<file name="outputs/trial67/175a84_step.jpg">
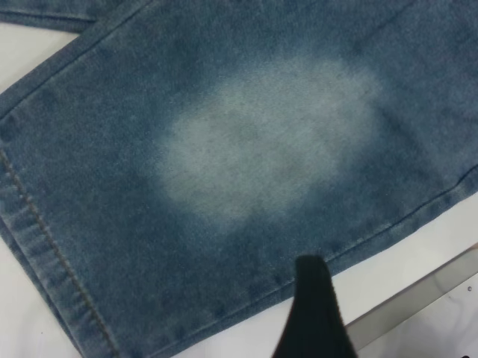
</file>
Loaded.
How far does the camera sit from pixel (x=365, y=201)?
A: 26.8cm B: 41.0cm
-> A
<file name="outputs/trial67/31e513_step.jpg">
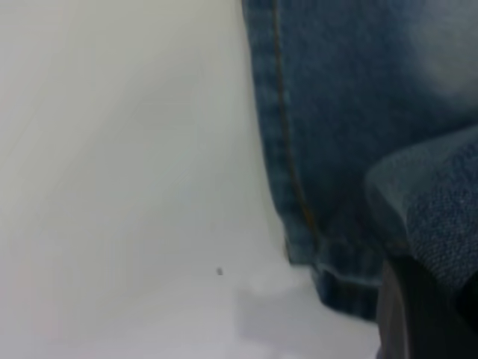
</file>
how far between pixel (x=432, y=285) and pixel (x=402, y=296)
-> 1.0cm
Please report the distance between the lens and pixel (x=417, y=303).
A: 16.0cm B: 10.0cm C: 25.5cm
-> B
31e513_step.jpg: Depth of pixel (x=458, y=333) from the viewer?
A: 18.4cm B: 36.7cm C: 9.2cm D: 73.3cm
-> C
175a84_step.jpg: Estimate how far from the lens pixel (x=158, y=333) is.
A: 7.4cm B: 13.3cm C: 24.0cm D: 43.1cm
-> C
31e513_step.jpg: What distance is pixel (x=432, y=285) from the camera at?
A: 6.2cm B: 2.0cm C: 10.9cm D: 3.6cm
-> C
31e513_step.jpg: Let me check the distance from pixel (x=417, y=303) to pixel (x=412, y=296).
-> 0.3cm
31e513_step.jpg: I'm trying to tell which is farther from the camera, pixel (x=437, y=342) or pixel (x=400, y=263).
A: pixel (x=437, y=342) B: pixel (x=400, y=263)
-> B
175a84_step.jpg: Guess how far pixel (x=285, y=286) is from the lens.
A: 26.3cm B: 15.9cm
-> A
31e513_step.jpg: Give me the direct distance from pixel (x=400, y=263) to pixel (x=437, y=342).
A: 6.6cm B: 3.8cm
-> B
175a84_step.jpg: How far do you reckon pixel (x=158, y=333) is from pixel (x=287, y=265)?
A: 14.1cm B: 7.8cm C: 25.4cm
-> B
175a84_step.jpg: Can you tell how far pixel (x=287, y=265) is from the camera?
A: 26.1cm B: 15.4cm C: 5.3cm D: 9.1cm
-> A
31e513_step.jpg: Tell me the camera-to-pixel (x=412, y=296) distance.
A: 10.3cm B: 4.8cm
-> A
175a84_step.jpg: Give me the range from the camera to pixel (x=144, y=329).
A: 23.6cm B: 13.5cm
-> A
